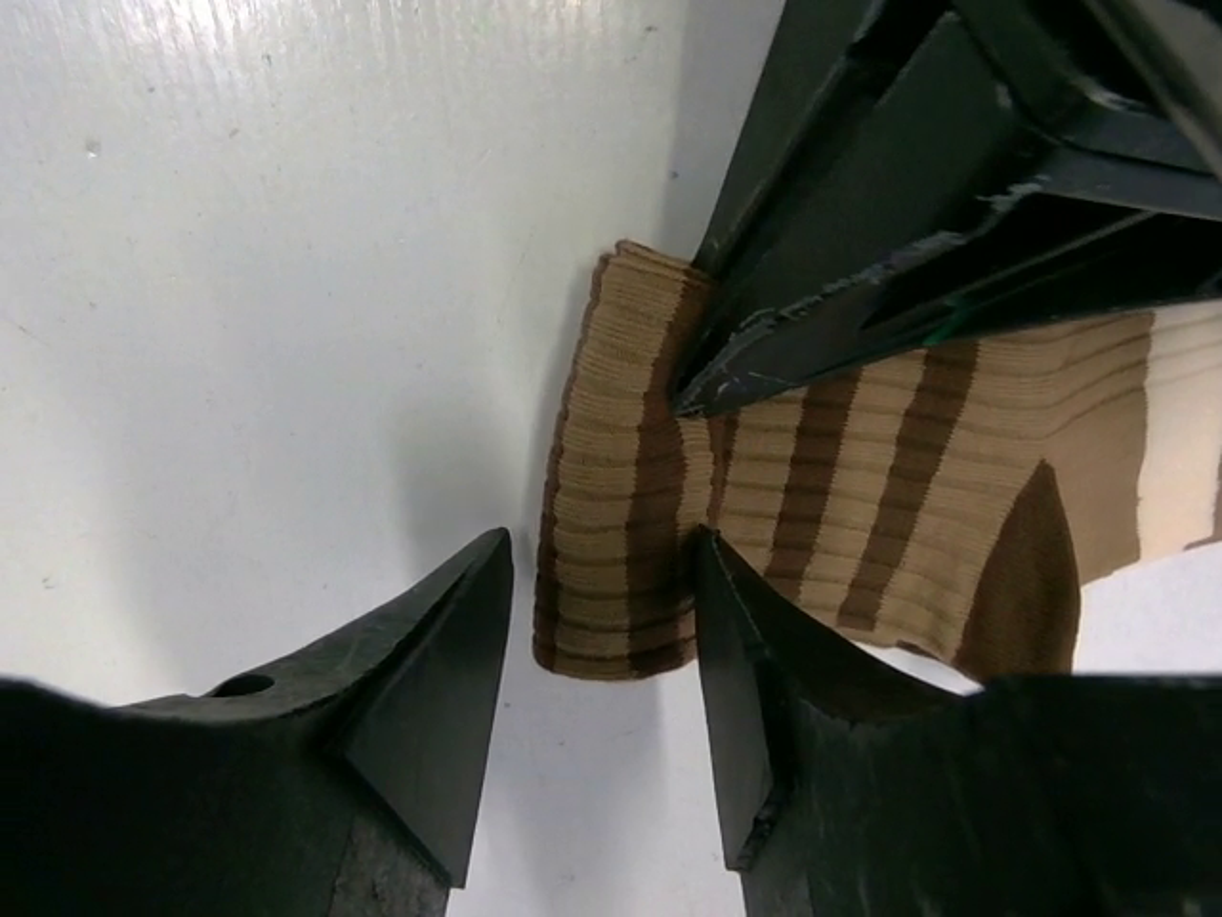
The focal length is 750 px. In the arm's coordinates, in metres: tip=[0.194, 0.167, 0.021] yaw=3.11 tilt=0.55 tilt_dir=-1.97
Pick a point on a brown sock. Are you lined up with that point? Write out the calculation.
Brown sock: pixel (930, 497)
Going straight down, the gripper lands at: (599, 548)
Offset right in the image ≈ 0.077 m
Offset up in the image ≈ 0.001 m
Image right, in the arm's axes = (cos(yaw), sin(yaw)) = (cos(3.11), sin(3.11)) = (-1.000, 0.032)
Image up, in the arm's axes = (-sin(yaw), cos(yaw)) = (-0.032, -1.000)
Move = offset right · image right + offset up · image up = 0.077 · (-1.000, 0.032) + 0.001 · (-0.032, -1.000) = (-0.077, 0.001) m
Target = tip + move = (0.194, 0.167) + (-0.077, 0.001) = (0.117, 0.168) m
Length of the move = √((-0.077)² + 0.001²) = 0.077 m
Lined up (within 0.02 m)? 0.077 ≥ 0.02, so no
